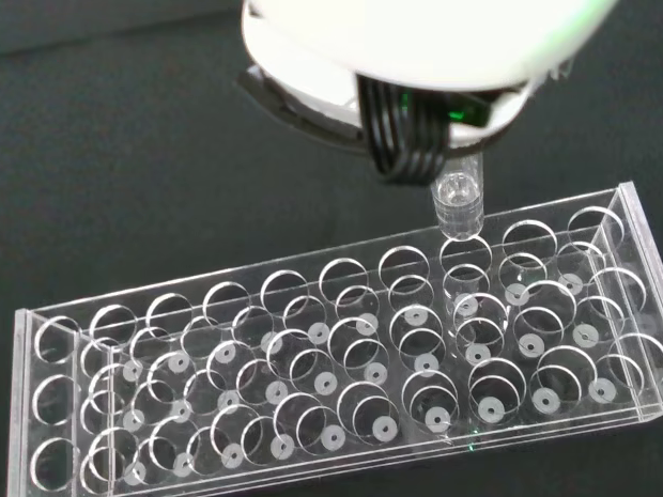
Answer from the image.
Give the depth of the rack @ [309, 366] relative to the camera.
Approx. 30.5 centimetres
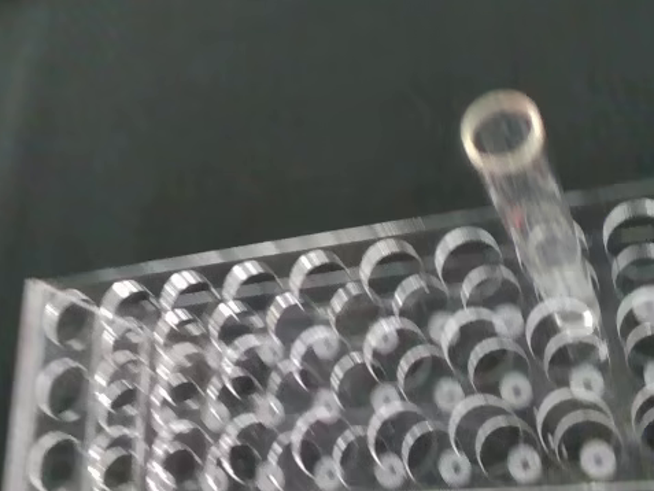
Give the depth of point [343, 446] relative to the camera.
Approx. 29.9 centimetres
